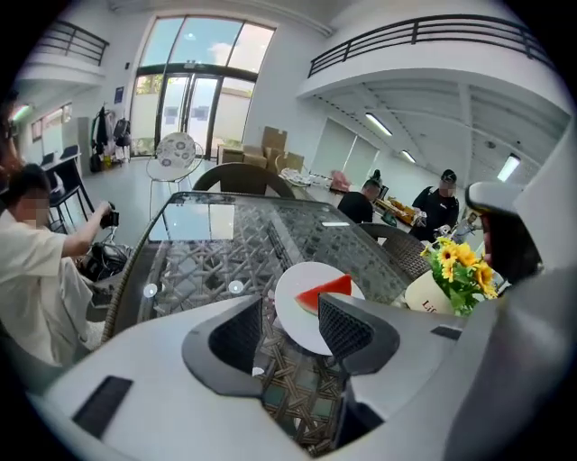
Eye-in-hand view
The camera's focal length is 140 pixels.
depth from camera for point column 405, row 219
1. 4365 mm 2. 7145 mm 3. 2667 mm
1. 4365 mm
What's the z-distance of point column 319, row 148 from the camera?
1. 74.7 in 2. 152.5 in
2. 152.5 in
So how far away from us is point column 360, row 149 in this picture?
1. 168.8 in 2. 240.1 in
1. 168.8 in
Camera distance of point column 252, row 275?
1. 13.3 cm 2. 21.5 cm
2. 21.5 cm
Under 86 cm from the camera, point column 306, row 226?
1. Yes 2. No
1. Yes
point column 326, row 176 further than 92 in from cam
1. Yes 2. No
1. Yes
